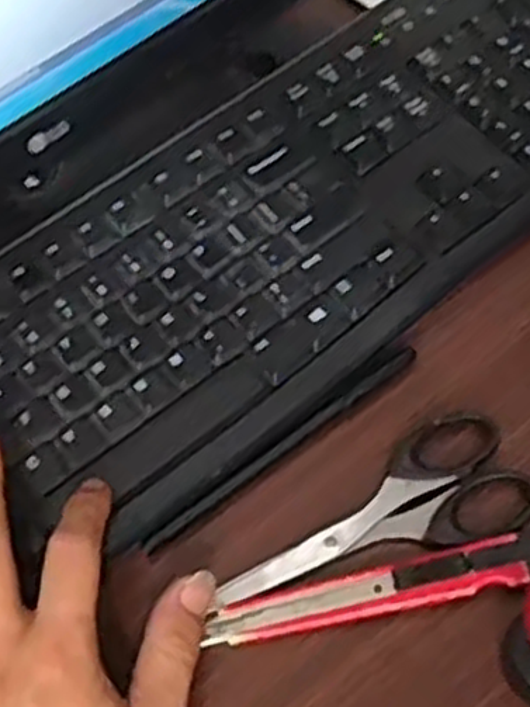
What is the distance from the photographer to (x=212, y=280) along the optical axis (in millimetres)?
450

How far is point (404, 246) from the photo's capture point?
1.499 ft

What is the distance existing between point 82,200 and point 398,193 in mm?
153

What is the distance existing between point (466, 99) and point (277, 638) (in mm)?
280

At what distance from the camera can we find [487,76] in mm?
498

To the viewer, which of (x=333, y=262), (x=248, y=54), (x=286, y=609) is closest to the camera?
(x=286, y=609)

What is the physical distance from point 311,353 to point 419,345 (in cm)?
5.3

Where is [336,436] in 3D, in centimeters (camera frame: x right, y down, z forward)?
(3.2, 3.7, 43.1)

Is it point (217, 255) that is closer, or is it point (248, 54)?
point (217, 255)

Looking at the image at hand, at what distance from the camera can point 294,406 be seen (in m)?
0.430

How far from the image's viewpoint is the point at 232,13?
0.567 meters

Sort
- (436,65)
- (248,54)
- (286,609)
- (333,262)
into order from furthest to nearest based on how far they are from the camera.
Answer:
(248,54) > (436,65) > (333,262) > (286,609)

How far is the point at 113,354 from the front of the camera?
1.423 ft

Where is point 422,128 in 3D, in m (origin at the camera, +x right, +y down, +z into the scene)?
(0.077, -0.110, 0.486)

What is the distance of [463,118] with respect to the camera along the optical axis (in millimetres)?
487

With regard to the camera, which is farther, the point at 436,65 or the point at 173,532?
the point at 436,65

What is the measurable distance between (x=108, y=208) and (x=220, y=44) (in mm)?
159

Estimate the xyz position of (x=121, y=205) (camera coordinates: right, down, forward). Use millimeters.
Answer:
(-69, -71, 470)

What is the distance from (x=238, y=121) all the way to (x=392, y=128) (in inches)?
3.02

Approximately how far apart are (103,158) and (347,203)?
0.192 meters

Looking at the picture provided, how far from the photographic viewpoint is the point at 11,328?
44.0 centimetres

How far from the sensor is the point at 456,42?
1.668 feet

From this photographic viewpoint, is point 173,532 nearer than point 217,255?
Yes
